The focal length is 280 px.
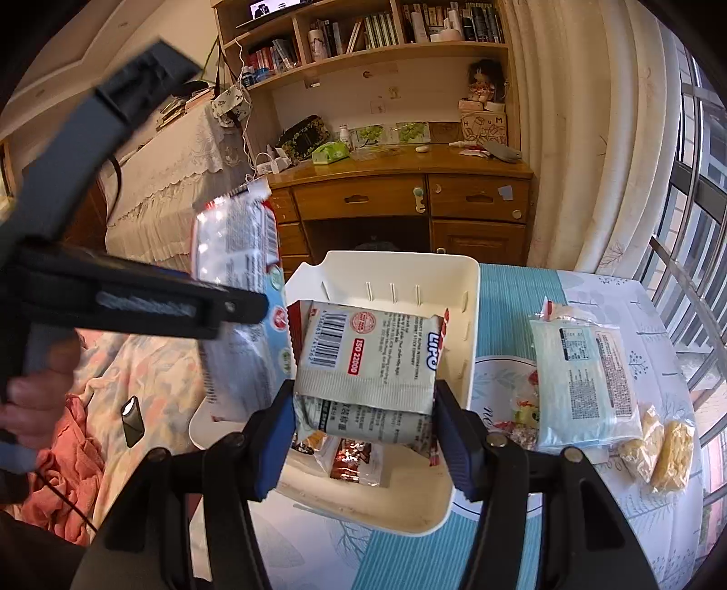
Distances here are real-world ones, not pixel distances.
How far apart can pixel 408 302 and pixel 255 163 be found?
1146 millimetres

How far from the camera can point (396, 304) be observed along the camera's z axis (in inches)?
16.57

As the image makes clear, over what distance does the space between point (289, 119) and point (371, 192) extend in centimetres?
82.5

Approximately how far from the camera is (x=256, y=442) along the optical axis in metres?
0.08

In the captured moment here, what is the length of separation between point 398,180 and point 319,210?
0.32 meters

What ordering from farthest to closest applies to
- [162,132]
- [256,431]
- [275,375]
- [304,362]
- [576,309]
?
1. [162,132]
2. [576,309]
3. [275,375]
4. [304,362]
5. [256,431]

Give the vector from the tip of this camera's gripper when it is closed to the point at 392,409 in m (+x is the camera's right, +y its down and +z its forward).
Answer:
(0.009, -0.001, -0.032)

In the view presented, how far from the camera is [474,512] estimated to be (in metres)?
0.20

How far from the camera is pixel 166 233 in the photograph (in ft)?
3.68

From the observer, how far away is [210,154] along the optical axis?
964mm

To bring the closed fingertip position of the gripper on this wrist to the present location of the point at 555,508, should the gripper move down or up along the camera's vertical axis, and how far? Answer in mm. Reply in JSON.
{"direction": "down", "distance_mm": 17}

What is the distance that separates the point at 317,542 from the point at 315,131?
57.34 inches

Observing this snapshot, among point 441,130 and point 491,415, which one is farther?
point 441,130

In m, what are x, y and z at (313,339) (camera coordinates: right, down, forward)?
(-0.022, 0.011, 0.116)

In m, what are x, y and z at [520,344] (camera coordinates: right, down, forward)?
(0.207, 0.041, 0.326)

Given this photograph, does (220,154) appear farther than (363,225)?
No

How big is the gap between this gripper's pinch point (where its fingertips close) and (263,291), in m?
0.09

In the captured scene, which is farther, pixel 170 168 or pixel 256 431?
pixel 170 168

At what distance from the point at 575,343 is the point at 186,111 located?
1.67 metres

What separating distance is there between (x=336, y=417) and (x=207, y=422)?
21.0 cm

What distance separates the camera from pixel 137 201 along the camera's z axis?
3.739ft

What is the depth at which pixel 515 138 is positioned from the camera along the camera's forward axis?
0.80 meters

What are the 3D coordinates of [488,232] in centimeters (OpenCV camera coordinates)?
(41.4, -27.0, 83.5)

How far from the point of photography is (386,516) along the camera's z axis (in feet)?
0.68

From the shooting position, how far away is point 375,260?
38.9cm

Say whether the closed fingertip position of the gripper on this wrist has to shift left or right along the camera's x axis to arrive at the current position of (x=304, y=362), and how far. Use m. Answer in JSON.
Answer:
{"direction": "left", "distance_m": 0.026}

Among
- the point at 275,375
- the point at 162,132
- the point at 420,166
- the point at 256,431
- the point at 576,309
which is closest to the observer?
the point at 256,431
